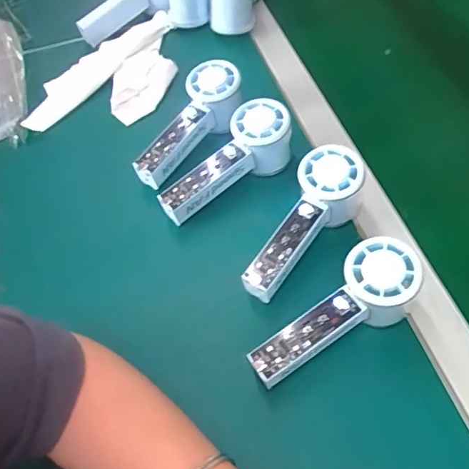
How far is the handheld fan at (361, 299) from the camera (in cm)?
40.0
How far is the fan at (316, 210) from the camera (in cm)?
45.3
